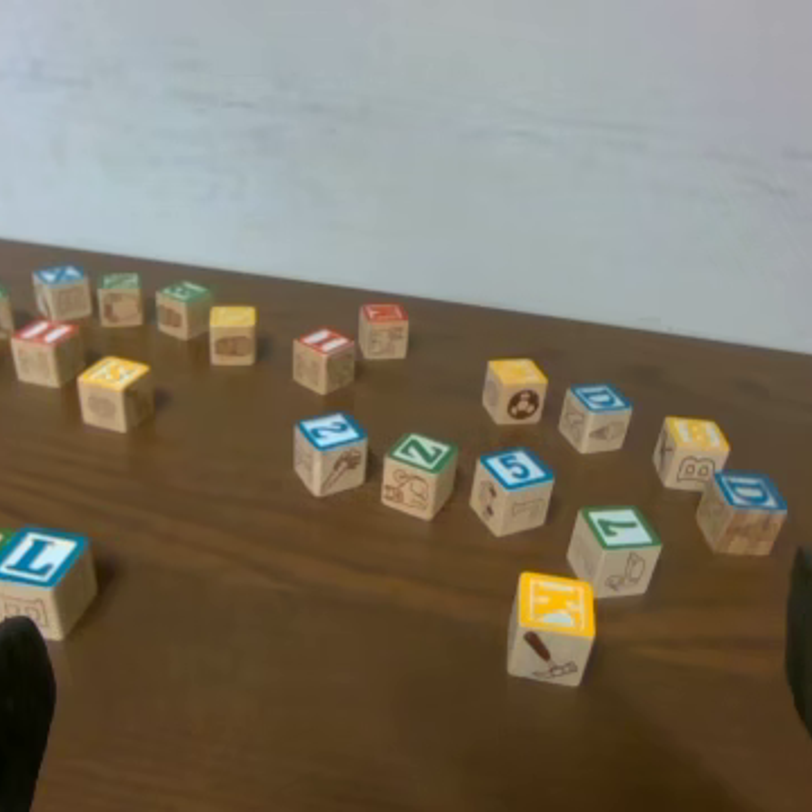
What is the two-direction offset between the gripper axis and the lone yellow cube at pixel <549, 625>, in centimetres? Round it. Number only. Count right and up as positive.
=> 6, -13
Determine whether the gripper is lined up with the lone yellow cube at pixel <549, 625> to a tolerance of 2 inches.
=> no
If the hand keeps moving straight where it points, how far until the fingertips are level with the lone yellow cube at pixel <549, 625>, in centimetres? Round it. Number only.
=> 15
